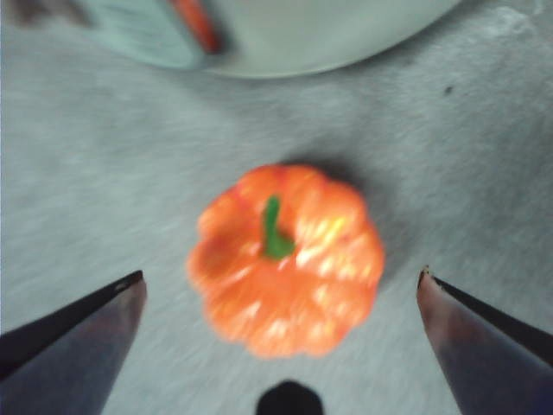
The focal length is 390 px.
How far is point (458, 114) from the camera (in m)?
0.20
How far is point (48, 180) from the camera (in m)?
0.21
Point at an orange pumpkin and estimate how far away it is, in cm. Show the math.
Position in the image: (285, 265)
Edges: (214, 329), (359, 195)
Apparent size = √((359 − 214)² + (329 − 195)²) = 197 px
Actual size ≈ 7.8 cm
Distance = focal length × actual size / apparent size = 390 × 7.8 / 197 = 15.4 cm
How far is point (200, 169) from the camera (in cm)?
20.5
